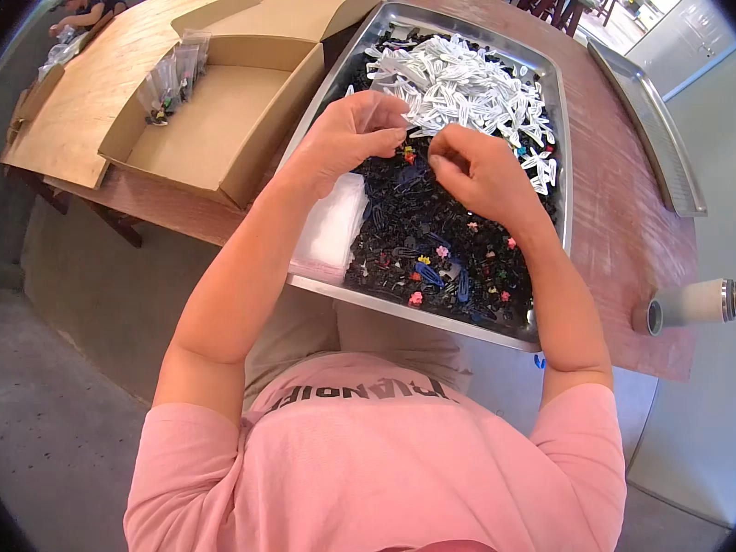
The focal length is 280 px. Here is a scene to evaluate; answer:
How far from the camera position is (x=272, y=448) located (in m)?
0.195

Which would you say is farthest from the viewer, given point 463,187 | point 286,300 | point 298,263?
point 286,300

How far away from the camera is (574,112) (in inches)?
15.65

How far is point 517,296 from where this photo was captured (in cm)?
33.8

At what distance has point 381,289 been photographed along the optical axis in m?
0.333

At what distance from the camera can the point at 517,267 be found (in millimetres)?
331

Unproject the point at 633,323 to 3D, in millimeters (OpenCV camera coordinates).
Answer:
(482, 85, 340)

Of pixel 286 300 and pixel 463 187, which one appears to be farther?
pixel 286 300

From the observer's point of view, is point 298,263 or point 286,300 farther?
point 286,300

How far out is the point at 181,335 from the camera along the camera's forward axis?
0.781ft

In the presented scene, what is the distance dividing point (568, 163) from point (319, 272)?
400mm

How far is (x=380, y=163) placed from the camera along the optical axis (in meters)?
0.343

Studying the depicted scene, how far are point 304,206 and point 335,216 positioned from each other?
8.4 centimetres

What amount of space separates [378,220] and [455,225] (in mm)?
97

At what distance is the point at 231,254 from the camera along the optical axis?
0.235 meters

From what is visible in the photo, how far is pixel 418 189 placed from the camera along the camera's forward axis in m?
0.343

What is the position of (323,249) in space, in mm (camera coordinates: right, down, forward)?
(-52, -31, 328)

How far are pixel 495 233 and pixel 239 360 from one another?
1.104 feet

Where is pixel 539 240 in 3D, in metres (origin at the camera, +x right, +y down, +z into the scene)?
(0.161, -0.034, 0.230)

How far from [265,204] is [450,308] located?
242 mm

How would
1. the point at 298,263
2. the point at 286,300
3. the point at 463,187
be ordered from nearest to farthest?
the point at 463,187 → the point at 298,263 → the point at 286,300

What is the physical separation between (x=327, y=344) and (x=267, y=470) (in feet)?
1.117
